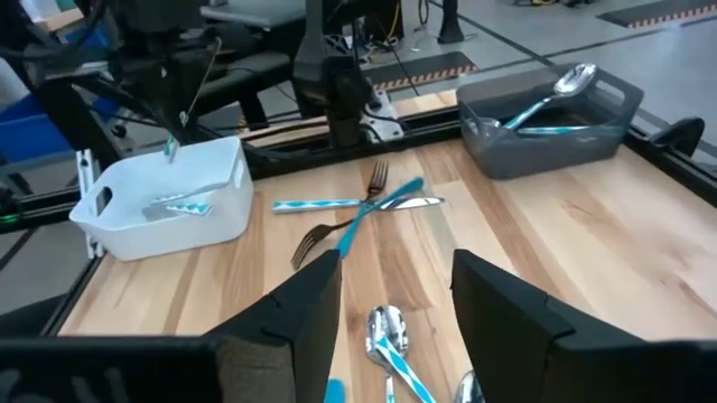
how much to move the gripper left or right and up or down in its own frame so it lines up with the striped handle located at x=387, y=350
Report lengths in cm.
0.7 centimetres right / 16.8 centimetres down

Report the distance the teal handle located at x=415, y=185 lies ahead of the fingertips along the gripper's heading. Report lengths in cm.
36.2 centimetres

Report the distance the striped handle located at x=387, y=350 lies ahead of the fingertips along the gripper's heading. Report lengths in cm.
14.5 centimetres

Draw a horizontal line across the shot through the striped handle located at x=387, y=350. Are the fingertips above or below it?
above

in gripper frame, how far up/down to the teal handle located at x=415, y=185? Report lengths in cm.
9.3 centimetres down

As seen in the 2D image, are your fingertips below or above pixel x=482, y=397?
above

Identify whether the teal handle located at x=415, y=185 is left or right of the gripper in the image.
right

